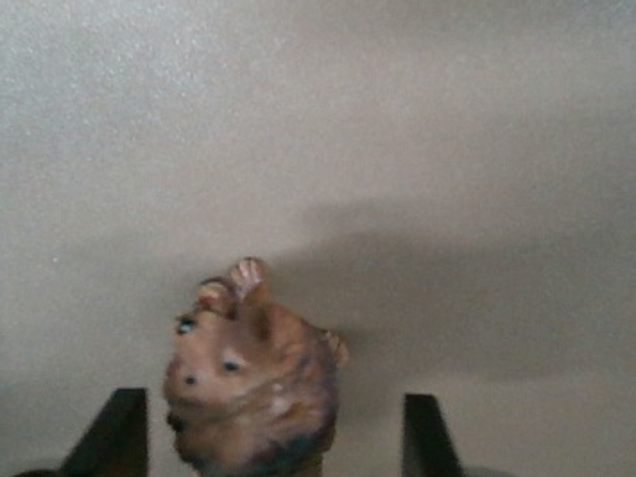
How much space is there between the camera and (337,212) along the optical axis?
0.600 feet

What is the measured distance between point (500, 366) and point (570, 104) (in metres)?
0.07

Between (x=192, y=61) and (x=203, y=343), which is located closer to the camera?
(x=203, y=343)

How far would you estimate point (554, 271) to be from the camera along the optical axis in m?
0.18

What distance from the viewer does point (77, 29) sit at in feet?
0.57

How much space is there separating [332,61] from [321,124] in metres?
0.02

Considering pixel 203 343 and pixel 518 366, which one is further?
pixel 518 366

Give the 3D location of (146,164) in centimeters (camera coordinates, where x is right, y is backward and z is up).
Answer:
(-4.5, -18.3, 2.0)

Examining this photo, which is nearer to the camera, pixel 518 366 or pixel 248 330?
pixel 248 330

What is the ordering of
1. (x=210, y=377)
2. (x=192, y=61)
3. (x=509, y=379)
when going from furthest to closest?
(x=509, y=379), (x=192, y=61), (x=210, y=377)

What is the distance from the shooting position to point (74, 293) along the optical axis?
0.20 meters

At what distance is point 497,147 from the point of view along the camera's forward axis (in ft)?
0.57

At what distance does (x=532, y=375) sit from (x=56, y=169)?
0.14 metres

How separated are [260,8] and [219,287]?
75mm

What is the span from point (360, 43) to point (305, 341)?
0.252 feet

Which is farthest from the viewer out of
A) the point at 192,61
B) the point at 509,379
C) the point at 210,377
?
the point at 509,379

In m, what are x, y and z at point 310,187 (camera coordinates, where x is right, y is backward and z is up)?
(-0.002, -0.181, 0.013)

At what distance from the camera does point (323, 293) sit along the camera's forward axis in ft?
0.62

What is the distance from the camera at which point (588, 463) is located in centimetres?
20.1

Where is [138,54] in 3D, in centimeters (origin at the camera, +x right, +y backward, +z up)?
(-4.6, -17.4, 4.7)

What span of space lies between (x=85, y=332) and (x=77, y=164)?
4.9 cm

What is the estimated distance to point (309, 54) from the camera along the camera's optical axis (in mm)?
171

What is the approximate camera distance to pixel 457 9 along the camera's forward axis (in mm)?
165
